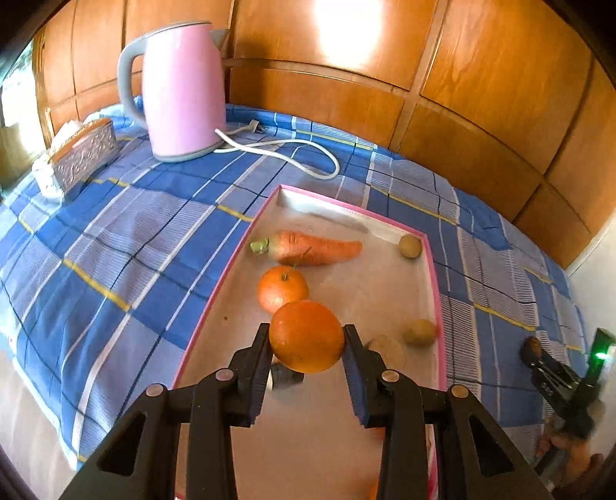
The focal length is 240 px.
The spot at pixel (209, 264) has a depth from the camera of 21.1 centimeters.
The spot at pixel (378, 121) has a depth from the camera of 38.8 centimeters.
The spot at pixel (201, 252) has a depth from the camera of 21.8 centimeters.
The orange at (306, 335) has a depth from the camera of 9.9 centimeters.
The pink-rimmed tray at (429, 270) has a depth from the camera of 22.4 centimeters.
The spot at pixel (163, 262) has a depth from the camera of 20.0 centimeters.
Of the two, the spot at pixel (114, 339) and the spot at pixel (249, 137), the farther is the spot at pixel (249, 137).
As the crow flies, the pink-rimmed tray at (429, 270) to the spot at pixel (163, 262) is 27.0 centimeters.
